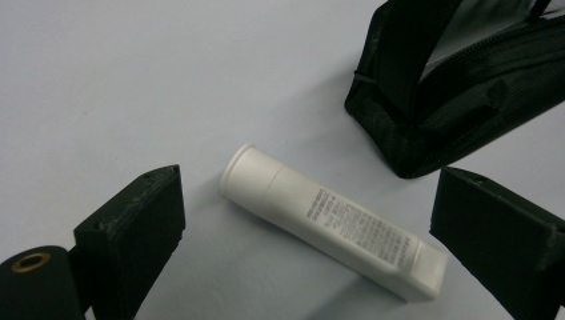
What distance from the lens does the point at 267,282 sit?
0.118 m

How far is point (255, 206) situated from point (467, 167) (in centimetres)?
11.5

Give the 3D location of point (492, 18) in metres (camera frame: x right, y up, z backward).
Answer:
(0.152, 0.103, -0.208)

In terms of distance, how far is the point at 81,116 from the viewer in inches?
6.05

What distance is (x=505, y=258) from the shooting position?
6.9 centimetres

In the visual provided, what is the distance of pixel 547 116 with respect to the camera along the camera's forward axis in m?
0.173

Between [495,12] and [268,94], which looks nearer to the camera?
[268,94]

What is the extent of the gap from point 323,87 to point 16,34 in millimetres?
200

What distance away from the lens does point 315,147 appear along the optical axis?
6.02 inches

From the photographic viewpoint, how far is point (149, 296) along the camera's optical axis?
4.44 inches

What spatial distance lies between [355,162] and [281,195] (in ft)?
0.177

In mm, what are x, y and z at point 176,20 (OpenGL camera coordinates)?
(-75, 98, -202)

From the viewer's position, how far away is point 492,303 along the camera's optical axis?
11.9cm

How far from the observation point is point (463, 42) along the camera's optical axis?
205 mm

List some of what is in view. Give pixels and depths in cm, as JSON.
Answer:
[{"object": "white tube", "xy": [333, 227], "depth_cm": 10.9}, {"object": "black zip pouch", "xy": [453, 87], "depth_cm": 10.0}]

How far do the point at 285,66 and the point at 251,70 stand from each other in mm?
22

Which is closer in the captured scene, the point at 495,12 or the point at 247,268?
the point at 247,268

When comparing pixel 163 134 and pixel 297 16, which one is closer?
pixel 163 134
